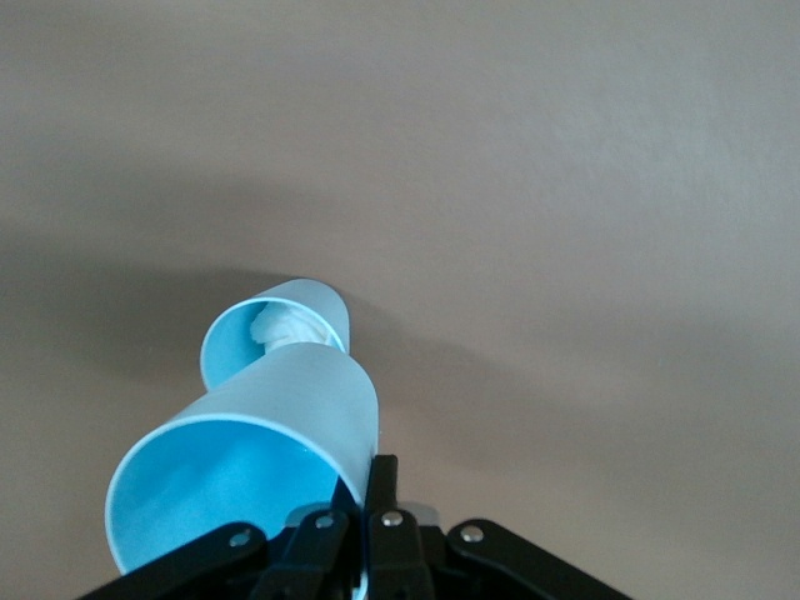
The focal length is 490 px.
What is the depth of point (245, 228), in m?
0.308
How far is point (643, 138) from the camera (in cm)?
28.5
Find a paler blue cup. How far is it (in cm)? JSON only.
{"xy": [281, 425], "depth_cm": 12.1}
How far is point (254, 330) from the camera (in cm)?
28.9
